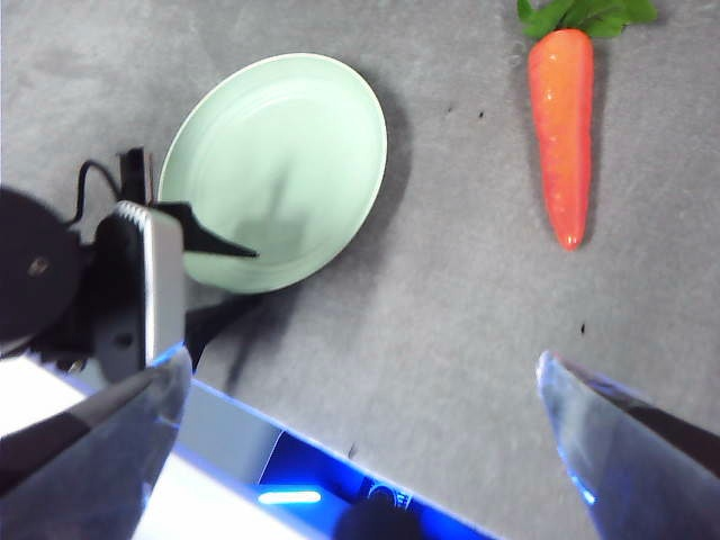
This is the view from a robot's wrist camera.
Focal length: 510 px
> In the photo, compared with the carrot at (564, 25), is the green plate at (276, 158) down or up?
down
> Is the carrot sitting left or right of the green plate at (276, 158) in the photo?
right
